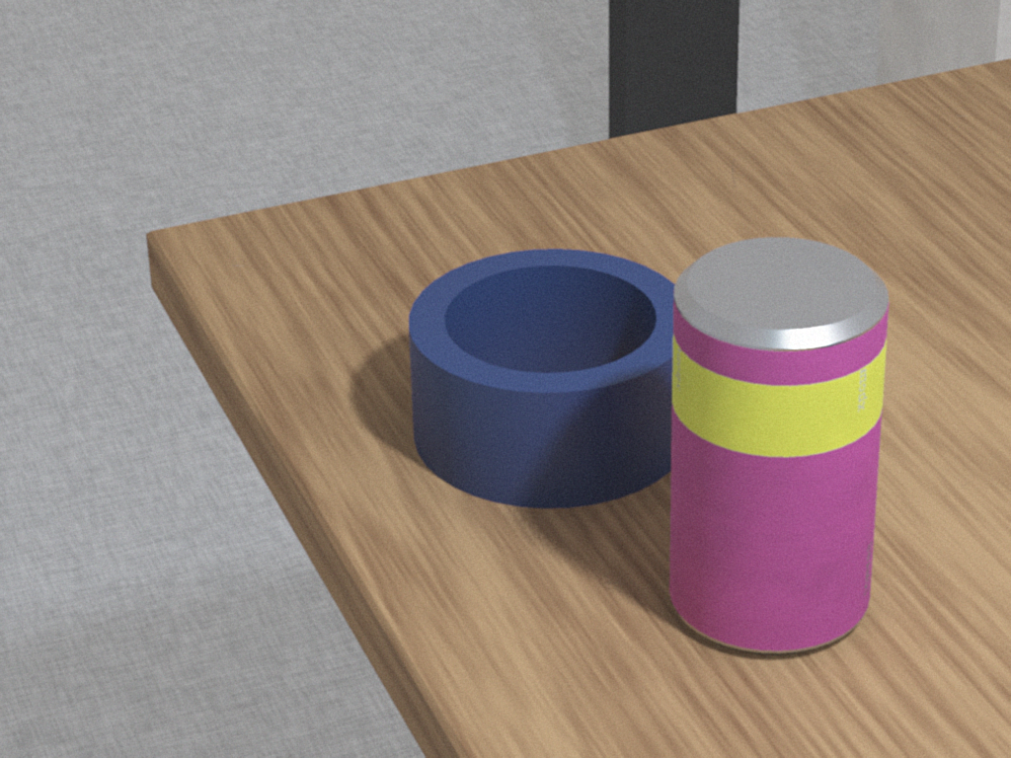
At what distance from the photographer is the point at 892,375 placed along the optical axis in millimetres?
993

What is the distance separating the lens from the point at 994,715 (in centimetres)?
82.1

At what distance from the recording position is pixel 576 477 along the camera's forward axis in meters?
0.917

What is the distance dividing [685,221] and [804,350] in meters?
0.322

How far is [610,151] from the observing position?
1.158 meters

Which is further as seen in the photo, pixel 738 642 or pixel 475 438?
pixel 475 438

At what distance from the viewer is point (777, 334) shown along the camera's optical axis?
2.575ft

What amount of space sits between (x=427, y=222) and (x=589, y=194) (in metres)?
0.072

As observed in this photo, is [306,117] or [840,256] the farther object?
[306,117]

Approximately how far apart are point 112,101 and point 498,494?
194.4 centimetres

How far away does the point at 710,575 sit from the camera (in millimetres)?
837

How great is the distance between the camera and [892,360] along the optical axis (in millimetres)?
1003

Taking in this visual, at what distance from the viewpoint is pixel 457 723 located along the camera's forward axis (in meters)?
0.823

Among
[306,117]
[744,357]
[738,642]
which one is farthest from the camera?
[306,117]

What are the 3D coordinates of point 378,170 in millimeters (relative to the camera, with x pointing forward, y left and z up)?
(2644, 127, 210)

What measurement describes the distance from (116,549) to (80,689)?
0.178 metres

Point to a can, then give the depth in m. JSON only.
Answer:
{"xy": [775, 442], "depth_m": 0.801}

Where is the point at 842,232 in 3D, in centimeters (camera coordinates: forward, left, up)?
(109.0, -14.0, 6.1)
